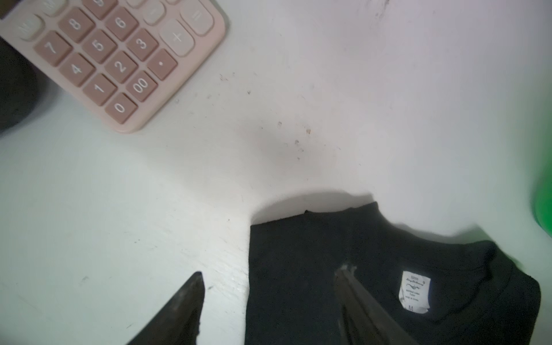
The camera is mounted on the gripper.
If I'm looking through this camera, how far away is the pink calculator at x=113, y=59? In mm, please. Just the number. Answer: 138
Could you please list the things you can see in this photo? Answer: Pink calculator, black fabric with a white label, green object, dark object, gripper fingers
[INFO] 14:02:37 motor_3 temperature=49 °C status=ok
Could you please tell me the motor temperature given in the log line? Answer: 49 °C
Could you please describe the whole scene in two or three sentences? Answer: A white surface with a few small dark marks is seen from above, with a pink calculator at the top left and black fabric bearing a white label at the lower right. Part of a green object shows at the right edge and part of a dark object at the left edge. Two dark gripper fingers reach in from the bottom.
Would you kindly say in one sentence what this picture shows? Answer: A pink calculator and a piece of black fabric with a white label lie on a white surface, with dark gripper fingers at the bottom edge.
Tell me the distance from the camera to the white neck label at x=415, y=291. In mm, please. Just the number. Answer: 195
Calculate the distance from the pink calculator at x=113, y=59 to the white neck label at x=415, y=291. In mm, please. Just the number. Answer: 324
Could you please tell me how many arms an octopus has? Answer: Eight
